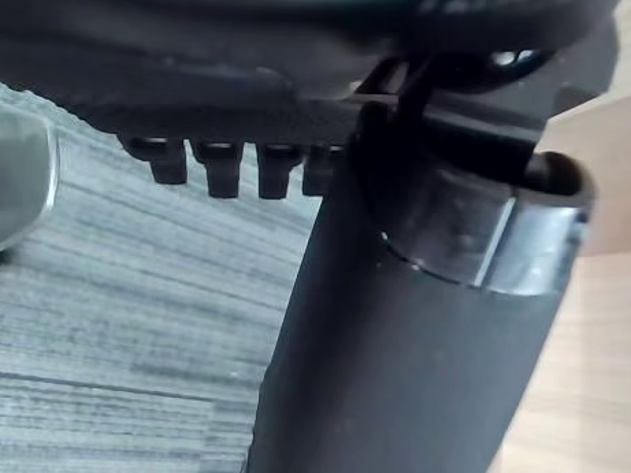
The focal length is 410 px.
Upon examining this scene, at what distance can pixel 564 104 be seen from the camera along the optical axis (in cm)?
6.8

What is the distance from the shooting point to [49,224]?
0.380 m

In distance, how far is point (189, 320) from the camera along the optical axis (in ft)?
1.480

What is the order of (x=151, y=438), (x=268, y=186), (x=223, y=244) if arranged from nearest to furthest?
1. (x=268, y=186)
2. (x=151, y=438)
3. (x=223, y=244)

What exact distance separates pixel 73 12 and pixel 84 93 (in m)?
0.018

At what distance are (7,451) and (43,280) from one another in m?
0.152

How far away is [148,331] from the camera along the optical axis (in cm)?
42.0

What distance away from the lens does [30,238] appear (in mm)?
369

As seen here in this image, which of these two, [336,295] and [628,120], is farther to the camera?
[628,120]

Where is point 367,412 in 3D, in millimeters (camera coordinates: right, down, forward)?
(6, 21, 49)

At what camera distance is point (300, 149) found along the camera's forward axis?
0.117 m

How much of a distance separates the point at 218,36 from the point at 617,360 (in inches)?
28.30

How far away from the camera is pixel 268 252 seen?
531 millimetres

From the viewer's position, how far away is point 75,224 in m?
0.393

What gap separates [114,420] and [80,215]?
0.687 feet

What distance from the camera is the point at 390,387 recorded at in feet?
0.156

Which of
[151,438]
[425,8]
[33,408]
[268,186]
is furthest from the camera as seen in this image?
[151,438]

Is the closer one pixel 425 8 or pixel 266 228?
pixel 425 8

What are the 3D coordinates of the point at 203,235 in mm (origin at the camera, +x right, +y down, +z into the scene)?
(-135, -1, 477)

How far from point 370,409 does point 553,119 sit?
0.412 m

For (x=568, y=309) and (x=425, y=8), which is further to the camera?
(x=568, y=309)

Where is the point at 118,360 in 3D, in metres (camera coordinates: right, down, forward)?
(-0.202, 0.126, 0.398)

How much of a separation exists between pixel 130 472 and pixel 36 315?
18.3cm
